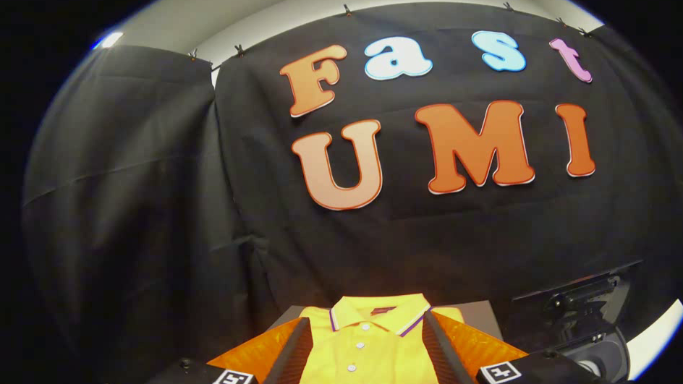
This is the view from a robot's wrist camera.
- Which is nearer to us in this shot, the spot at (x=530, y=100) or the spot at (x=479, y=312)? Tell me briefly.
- It looks like the spot at (x=479, y=312) is nearer.
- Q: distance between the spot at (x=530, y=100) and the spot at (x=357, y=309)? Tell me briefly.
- roughly 89.4 centimeters
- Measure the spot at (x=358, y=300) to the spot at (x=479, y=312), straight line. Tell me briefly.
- Estimated: 24.4 centimeters.
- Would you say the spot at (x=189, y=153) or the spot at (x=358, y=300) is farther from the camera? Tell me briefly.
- Probably the spot at (x=189, y=153).
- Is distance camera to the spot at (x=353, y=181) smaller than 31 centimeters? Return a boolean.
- False
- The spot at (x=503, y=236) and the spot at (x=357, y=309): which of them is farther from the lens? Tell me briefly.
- It's the spot at (x=503, y=236).
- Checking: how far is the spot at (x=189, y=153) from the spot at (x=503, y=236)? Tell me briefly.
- Estimated: 109.4 centimeters.
